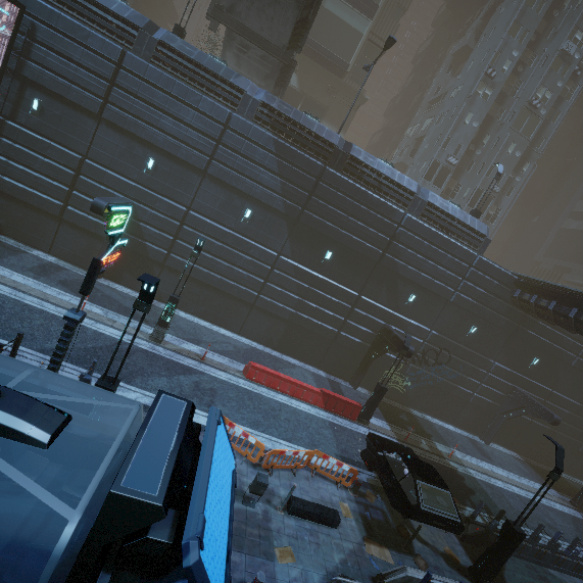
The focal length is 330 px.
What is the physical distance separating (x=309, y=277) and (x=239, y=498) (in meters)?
13.2

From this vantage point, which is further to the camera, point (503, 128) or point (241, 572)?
point (503, 128)

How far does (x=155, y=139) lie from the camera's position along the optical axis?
58.1 ft

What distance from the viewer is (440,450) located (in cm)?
2038

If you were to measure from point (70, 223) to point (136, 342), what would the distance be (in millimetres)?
8892

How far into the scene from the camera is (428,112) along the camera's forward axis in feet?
129

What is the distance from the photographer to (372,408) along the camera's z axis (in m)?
18.4

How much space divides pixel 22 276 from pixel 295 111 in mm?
16687

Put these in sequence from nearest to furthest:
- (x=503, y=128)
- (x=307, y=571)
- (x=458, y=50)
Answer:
(x=307, y=571), (x=503, y=128), (x=458, y=50)

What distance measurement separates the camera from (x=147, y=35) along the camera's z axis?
16.7m

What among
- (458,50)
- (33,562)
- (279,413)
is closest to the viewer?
(33,562)

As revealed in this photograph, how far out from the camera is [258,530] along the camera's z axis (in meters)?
9.62

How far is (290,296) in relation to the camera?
2110 centimetres

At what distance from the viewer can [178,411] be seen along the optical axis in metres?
5.09

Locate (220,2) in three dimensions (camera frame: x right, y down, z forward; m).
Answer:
(-4.32, -17.48, 19.13)

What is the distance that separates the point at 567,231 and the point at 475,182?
23.1m

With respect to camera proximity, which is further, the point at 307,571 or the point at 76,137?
the point at 76,137

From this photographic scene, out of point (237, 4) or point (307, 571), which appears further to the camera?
point (237, 4)

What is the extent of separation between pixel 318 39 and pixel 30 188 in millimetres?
29610

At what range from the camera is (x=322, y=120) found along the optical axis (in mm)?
36348

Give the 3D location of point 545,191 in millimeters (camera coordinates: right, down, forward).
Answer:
(38903, -15371, 49280)

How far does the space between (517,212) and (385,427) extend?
48149 millimetres

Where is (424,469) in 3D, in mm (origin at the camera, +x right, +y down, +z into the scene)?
(4885, 6516, 12253)
